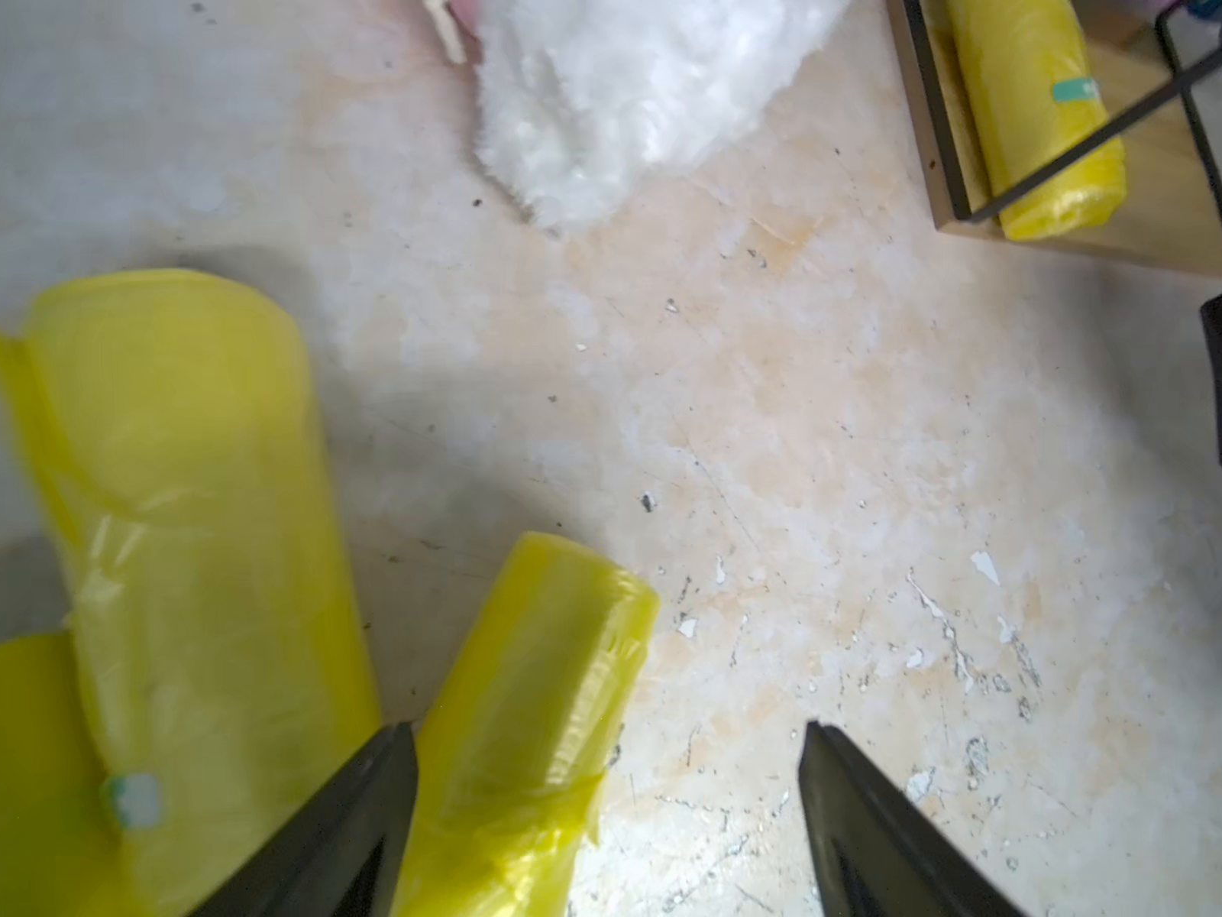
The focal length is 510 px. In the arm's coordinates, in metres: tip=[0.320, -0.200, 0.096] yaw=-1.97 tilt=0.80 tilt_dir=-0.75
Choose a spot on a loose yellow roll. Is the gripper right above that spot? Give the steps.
Loose yellow roll: at (528, 682)
Spot straight below the gripper: (569, 718)
Error right in the image: about -0.010 m
Error up in the image: about 0.008 m
Image right, in the arm's axes = (cos(yaw), sin(yaw)) = (cos(-1.97), sin(-1.97)) = (-0.389, -0.921)
Image up, in the arm's axes = (-sin(yaw), cos(yaw)) = (0.921, -0.389)
Move = error right * image right + error up * image up = -0.010 * (-0.389, -0.921) + 0.008 * (0.921, -0.389) = (0.011, 0.006) m
Goal = tip + move = (0.320, -0.200) + (0.011, 0.006) = (0.331, -0.194) m
Length of the move = sqrt(0.011^2 + 0.006^2) = 0.013 m
Lined up (within 0.02 m)? 0.013 < 0.02, so yes
